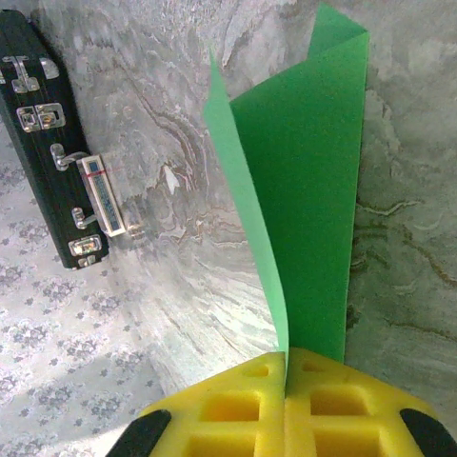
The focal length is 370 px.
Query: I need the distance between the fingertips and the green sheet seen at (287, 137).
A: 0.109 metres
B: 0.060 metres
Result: B
